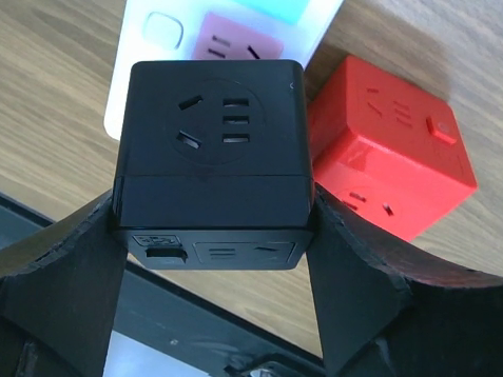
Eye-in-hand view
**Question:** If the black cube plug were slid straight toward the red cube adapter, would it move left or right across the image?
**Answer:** Right.

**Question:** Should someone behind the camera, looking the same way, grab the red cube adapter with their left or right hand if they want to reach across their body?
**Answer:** Left.

